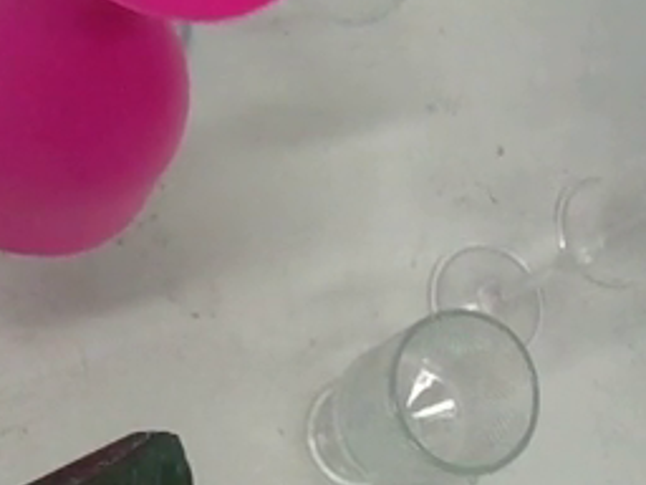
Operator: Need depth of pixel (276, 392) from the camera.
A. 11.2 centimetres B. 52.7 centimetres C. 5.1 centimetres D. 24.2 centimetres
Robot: B
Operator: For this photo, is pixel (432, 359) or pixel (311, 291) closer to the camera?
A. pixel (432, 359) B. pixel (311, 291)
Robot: A
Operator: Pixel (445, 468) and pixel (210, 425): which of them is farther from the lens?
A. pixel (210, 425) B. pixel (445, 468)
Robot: A
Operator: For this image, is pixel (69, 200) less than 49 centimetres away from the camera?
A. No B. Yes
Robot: B
